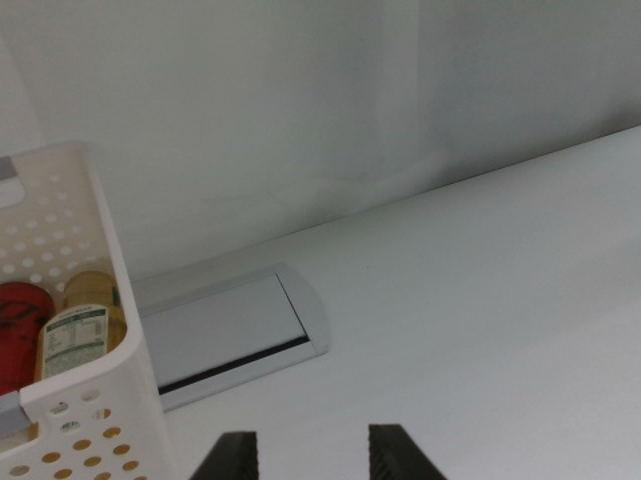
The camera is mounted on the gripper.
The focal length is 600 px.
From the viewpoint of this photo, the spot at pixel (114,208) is 51.4 centimetres away.
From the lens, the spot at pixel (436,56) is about 54.3 centimetres away.
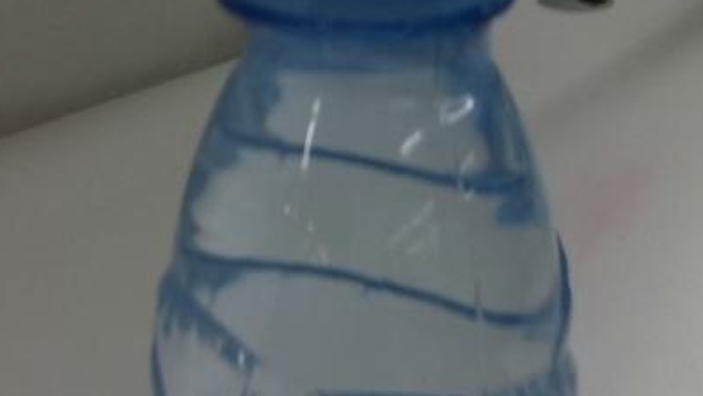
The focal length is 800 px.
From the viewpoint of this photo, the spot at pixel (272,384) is 26.4 centimetres away.
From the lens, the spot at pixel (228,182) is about 36.9 centimetres away.
